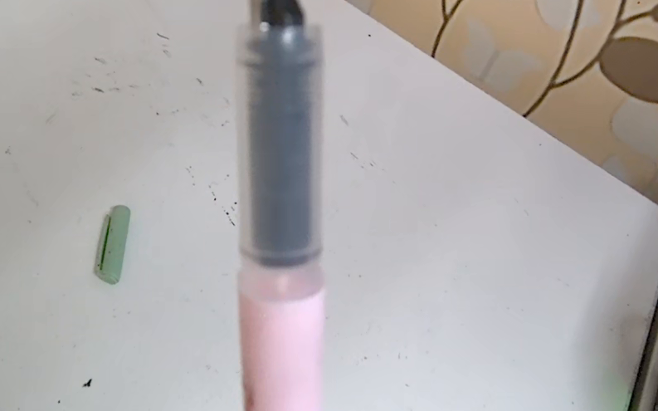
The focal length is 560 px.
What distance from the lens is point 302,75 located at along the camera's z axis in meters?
0.067

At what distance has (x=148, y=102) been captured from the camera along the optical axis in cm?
47.7

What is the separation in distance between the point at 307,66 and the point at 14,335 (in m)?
0.334

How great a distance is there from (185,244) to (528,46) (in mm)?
457

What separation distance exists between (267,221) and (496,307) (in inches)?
16.23

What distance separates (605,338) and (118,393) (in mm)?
375

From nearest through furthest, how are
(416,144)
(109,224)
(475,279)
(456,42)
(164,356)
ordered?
(164,356), (109,224), (475,279), (416,144), (456,42)

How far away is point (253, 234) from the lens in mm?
71

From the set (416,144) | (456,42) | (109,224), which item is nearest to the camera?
(109,224)

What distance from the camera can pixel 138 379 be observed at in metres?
0.332

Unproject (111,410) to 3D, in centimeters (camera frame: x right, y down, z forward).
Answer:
(-13.0, 11.5, 31.6)

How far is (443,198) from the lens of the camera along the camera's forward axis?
0.509m

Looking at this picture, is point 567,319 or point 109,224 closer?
point 109,224

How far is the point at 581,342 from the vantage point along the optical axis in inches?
17.88

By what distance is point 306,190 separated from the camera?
0.230 feet

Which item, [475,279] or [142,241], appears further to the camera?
[475,279]

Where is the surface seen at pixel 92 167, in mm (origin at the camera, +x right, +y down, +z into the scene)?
(-185, -27, 418)

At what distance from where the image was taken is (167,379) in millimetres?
337

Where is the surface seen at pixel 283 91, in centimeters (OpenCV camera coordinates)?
(-0.6, -1.3, 6.6)

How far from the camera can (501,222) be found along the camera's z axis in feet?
1.675

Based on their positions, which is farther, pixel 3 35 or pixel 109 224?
pixel 3 35

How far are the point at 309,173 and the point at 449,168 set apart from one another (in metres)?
0.481

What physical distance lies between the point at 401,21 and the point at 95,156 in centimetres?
44.1
